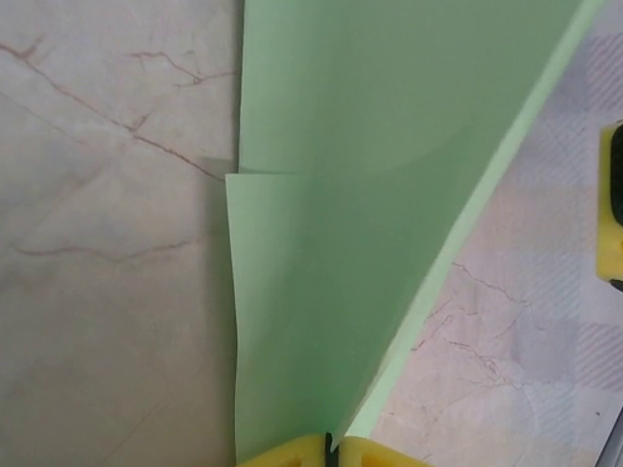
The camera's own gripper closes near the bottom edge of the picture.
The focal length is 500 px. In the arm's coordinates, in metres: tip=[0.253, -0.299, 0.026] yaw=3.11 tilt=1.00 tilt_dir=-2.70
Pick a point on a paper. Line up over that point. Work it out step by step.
Paper: pixel (361, 163)
Spot straight below the gripper: (295, 453)
Offset right in the picture: about 0.001 m
Offset up in the picture: about 0.055 m
Picture right, in the arm's axes = (cos(yaw), sin(yaw)) = (cos(3.11), sin(3.11)) = (-1.000, 0.032)
Picture up, in the arm's axes = (-sin(yaw), cos(yaw)) = (-0.032, -1.000)
Move = offset right * picture right + offset up * picture up = 0.001 * (-1.000, 0.032) + 0.055 * (-0.032, -1.000) = (-0.003, -0.055) m
Target = tip + move = (0.253, -0.299) + (-0.003, -0.055) = (0.250, -0.354) m
Distance to move = sqrt((-0.003)^2 + (-0.055)^2) = 0.055 m
Already lined up (within 0.02 m)? 0.055 >= 0.02, so no
